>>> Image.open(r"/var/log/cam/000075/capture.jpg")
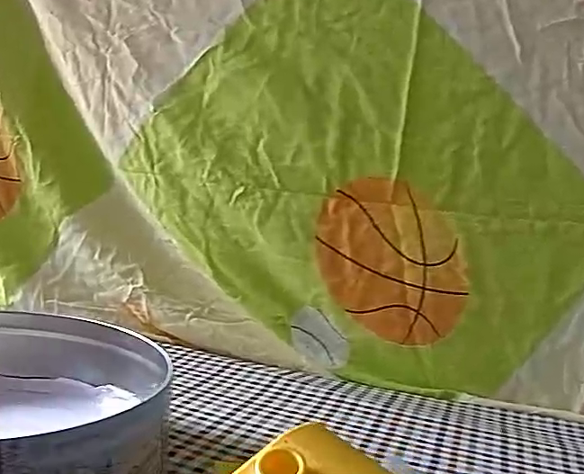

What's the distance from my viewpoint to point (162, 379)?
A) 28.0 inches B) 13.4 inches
B) 13.4 inches
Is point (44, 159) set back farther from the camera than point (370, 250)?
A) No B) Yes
B) Yes
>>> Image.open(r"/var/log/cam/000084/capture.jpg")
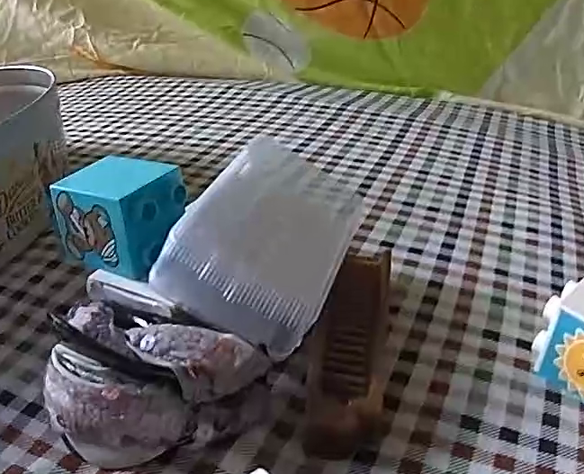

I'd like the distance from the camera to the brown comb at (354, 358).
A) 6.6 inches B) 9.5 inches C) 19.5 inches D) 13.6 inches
A) 6.6 inches
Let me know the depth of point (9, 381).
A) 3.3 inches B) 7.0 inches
B) 7.0 inches
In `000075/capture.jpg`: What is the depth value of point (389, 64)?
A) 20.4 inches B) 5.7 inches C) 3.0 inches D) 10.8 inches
A) 20.4 inches
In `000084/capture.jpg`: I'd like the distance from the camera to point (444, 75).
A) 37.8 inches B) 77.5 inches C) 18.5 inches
C) 18.5 inches
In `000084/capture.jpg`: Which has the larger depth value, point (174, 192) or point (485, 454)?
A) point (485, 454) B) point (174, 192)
B) point (174, 192)
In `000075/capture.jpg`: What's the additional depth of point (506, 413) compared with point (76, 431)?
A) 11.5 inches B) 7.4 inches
A) 11.5 inches
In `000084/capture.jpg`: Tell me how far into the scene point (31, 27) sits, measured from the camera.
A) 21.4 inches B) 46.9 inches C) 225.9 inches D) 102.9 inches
A) 21.4 inches
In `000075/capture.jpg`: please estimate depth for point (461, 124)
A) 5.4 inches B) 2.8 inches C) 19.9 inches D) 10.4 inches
C) 19.9 inches
